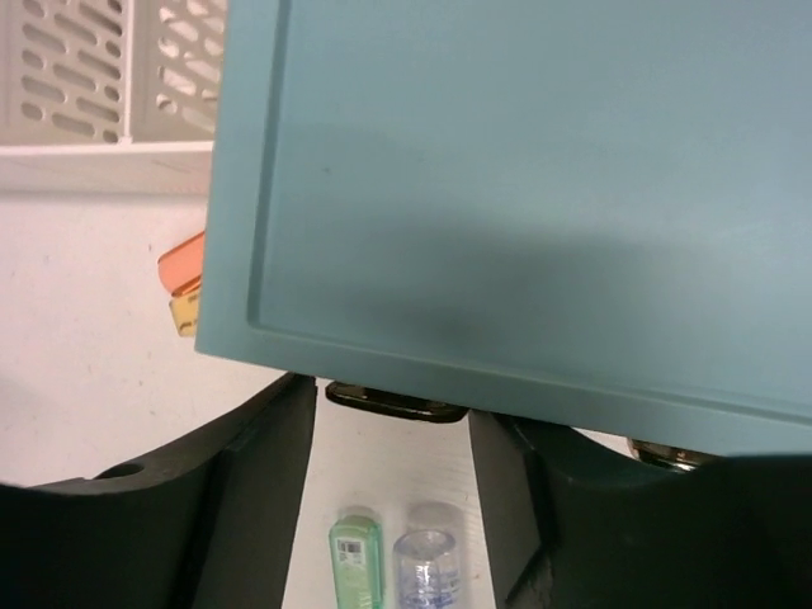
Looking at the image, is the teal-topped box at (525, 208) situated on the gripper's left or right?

right

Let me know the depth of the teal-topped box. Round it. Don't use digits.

four inches

